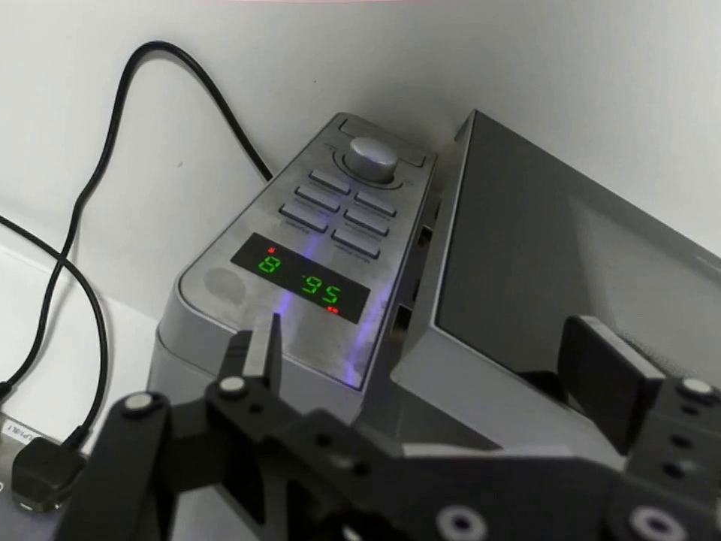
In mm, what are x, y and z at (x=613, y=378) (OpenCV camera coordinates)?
(64, 27, 136)

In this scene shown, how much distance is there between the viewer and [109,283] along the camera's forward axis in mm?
538

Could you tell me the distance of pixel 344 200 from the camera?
26.6 cm

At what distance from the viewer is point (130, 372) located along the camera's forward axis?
502mm

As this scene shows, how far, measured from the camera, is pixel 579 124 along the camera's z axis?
1.164ft

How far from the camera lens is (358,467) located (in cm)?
8.5

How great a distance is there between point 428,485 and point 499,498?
0.034 ft

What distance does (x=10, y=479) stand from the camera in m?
0.393

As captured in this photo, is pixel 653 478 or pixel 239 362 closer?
pixel 653 478

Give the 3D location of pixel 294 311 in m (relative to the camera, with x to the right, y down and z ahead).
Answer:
(-0.025, 0.015, 0.191)

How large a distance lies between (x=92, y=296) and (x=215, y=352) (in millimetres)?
406

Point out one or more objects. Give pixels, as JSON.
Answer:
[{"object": "door", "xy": [520, 248]}]

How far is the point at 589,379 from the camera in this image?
14.8cm

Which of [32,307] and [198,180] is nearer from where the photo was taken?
[198,180]

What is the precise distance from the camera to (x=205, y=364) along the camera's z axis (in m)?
0.182

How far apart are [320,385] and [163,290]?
1.312ft

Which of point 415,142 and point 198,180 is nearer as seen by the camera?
point 415,142

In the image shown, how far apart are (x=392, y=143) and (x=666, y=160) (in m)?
0.179
